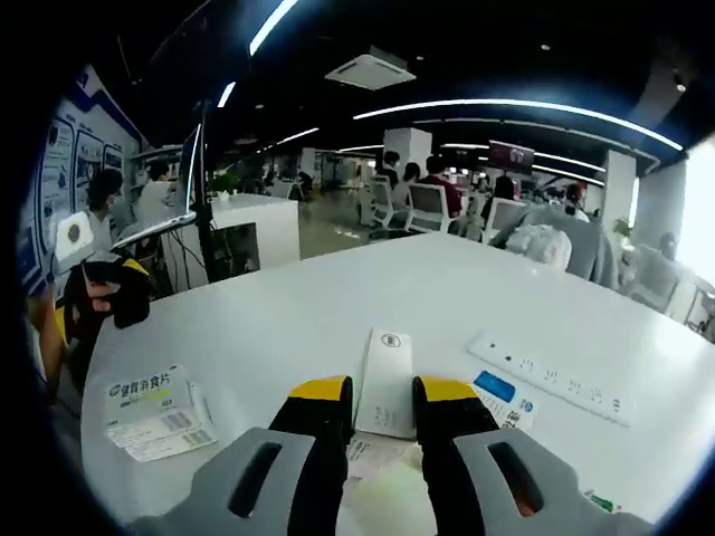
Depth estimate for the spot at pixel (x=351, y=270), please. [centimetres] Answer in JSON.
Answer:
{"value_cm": 54.6}
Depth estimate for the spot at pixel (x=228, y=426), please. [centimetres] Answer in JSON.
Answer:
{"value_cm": 16.3}
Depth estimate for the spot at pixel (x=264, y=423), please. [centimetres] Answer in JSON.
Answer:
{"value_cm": 17.9}
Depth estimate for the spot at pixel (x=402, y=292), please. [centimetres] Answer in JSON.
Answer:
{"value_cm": 46.6}
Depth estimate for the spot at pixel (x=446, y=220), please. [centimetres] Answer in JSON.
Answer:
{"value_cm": 214.7}
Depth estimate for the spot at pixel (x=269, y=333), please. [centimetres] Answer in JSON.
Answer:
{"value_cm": 31.4}
